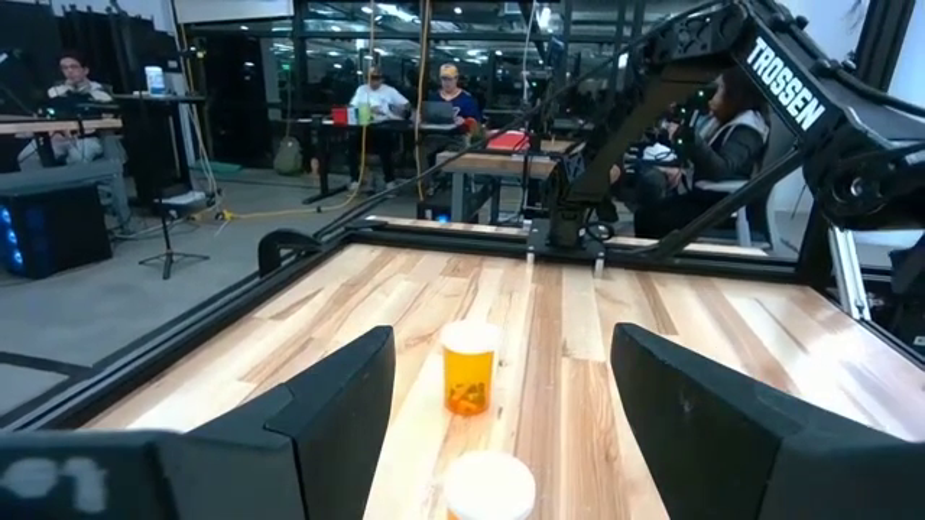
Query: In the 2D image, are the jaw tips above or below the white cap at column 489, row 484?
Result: Above.
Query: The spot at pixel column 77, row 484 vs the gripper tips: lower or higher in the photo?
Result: Lower.
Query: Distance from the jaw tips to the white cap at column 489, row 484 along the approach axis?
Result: 83 mm.
